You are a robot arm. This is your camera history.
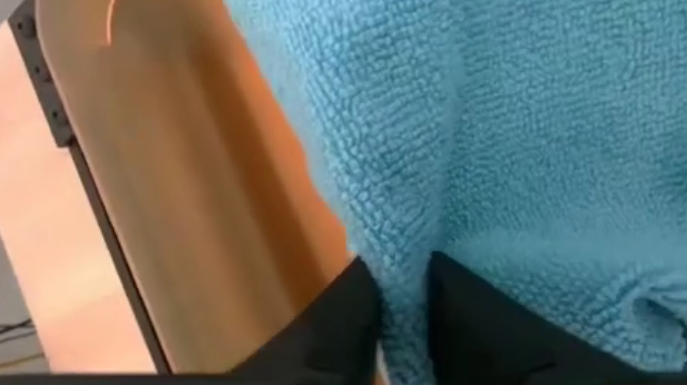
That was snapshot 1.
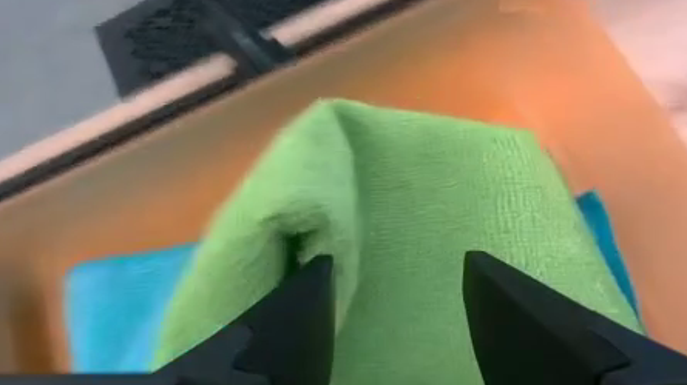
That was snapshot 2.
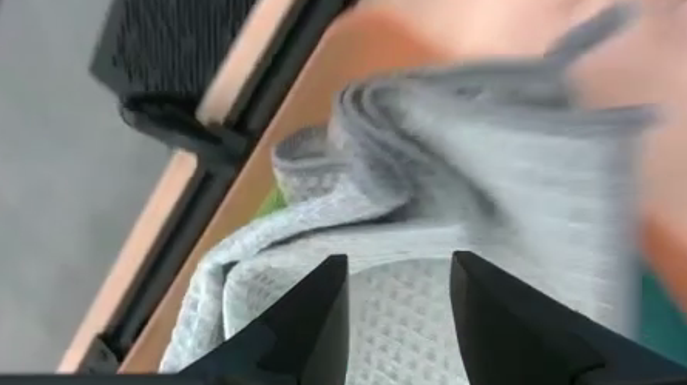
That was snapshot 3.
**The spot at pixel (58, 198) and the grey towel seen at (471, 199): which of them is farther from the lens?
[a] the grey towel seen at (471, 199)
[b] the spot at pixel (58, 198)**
b

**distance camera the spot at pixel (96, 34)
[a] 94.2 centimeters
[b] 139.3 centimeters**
b

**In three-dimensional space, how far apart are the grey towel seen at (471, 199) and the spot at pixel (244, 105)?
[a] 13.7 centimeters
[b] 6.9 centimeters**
a

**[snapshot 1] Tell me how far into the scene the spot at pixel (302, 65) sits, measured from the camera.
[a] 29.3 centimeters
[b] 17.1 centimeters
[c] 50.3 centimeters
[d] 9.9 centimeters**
d

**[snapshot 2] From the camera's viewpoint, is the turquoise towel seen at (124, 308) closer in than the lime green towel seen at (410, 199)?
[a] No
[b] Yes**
a

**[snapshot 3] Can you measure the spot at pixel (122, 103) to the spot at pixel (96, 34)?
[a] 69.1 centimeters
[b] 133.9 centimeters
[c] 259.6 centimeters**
b

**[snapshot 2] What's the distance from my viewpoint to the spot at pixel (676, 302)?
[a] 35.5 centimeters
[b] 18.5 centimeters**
b

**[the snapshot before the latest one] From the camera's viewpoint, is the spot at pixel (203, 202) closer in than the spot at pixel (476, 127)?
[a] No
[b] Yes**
a

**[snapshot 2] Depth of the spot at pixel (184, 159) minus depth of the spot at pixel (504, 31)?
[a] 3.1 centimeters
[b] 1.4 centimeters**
a

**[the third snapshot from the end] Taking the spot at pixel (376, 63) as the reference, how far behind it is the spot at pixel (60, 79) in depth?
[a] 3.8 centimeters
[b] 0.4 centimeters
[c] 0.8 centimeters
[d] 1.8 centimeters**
a

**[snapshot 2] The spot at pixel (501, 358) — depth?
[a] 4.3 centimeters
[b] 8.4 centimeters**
b

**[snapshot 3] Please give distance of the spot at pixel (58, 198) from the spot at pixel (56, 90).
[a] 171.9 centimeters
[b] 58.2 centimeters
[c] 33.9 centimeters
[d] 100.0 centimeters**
c

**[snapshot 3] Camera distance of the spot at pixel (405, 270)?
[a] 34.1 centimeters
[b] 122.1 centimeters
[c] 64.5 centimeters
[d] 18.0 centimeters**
d

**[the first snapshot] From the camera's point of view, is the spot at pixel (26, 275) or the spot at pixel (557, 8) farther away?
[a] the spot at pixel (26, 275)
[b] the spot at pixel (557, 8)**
a

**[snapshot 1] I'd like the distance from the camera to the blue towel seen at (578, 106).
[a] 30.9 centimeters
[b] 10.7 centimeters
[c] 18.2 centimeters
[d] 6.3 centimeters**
b

